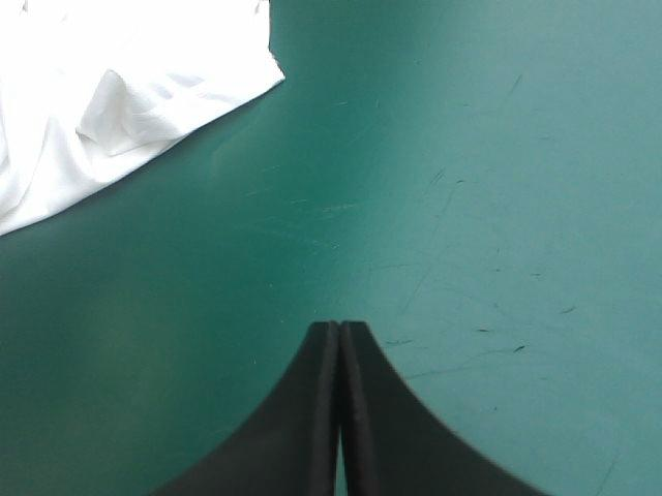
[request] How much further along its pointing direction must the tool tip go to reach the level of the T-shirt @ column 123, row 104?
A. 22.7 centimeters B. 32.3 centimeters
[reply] A.
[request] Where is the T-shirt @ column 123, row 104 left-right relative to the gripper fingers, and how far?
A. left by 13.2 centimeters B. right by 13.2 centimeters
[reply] A.
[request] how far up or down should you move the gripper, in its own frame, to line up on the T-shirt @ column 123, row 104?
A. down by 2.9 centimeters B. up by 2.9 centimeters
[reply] B.
